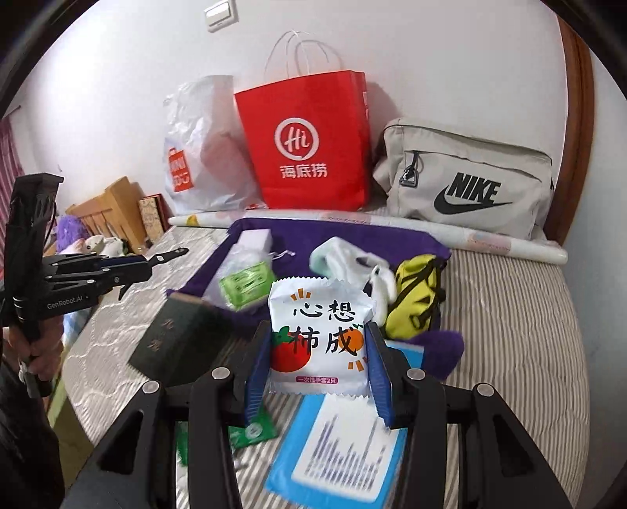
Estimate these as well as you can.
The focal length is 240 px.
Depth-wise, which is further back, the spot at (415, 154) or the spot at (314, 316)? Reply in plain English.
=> Ranking the spot at (415, 154) and the spot at (314, 316) by depth, the farther comes out as the spot at (415, 154).
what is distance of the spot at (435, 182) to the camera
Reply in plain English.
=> The range from the camera to the spot at (435, 182) is 0.343 m.
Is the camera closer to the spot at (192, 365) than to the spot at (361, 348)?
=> no
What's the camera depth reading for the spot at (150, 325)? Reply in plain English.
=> In camera coordinates, the spot at (150, 325) has a depth of 0.245 m.
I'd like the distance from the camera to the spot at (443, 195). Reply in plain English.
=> The scene depth at the spot at (443, 195) is 0.342 m.
